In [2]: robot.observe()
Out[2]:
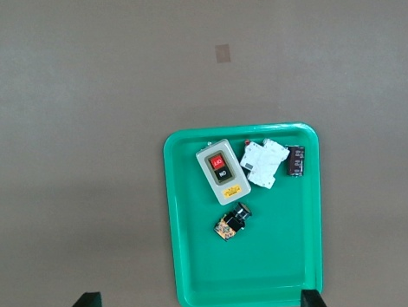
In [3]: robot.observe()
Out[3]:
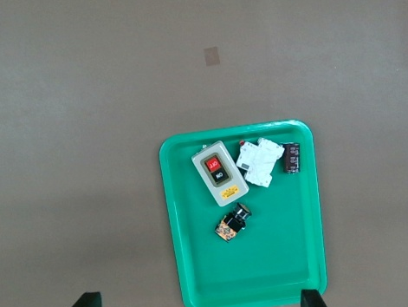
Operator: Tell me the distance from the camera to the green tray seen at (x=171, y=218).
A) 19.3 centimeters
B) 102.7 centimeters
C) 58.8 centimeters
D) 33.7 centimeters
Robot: C) 58.8 centimeters
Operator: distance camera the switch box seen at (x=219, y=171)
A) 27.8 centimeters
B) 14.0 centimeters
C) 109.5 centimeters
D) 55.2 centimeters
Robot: D) 55.2 centimeters
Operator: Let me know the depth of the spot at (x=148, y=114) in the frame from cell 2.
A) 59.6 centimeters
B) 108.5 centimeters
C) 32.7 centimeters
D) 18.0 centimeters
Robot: A) 59.6 centimeters
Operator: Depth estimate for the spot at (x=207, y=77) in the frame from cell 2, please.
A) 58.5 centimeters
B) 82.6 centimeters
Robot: A) 58.5 centimeters
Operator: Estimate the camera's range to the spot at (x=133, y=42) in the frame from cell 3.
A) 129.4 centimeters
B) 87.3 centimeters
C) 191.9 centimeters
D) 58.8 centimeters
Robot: D) 58.8 centimeters
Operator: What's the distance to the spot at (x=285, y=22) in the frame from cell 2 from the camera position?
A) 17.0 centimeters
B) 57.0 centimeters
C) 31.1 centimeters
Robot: B) 57.0 centimeters
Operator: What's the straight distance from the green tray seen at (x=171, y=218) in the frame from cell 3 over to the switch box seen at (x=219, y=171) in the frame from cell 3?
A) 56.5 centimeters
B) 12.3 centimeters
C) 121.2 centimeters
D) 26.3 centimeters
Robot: B) 12.3 centimeters
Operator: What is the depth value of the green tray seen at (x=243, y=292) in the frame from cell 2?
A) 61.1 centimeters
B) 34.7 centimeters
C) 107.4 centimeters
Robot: A) 61.1 centimeters
